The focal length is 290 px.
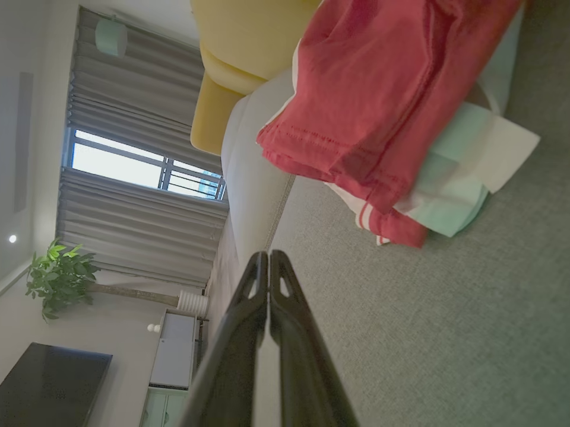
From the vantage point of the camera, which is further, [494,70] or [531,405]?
[494,70]

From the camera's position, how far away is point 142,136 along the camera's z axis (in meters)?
3.389

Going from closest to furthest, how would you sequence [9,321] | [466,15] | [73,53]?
[466,15]
[9,321]
[73,53]

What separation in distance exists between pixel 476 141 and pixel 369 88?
2.23 inches

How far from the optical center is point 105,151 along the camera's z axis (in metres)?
3.505

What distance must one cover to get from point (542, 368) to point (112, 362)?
3.283 m

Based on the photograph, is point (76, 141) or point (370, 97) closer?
point (370, 97)

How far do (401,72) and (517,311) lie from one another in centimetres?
11.7

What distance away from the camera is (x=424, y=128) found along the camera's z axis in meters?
0.141

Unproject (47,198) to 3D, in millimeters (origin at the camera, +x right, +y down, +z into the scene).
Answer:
(-2825, -190, 3285)

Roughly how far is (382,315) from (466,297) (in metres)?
0.052

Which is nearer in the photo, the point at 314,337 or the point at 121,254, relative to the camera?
the point at 314,337

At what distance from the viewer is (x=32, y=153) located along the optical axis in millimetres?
3076

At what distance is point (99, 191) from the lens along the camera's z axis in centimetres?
348.2

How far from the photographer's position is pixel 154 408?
196.5 cm

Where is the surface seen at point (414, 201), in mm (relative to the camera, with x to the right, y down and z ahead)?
(66, -6, 155)

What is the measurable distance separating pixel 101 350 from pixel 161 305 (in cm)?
85.4

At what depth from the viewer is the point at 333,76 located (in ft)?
0.568

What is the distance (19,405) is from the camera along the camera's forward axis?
6.030 ft

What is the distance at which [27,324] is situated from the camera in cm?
257.6

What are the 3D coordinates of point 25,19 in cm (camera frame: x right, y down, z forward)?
(-232.1, -175.4, 248.8)

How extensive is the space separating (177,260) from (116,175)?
4.402 ft

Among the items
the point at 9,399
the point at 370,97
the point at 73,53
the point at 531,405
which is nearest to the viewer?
the point at 531,405
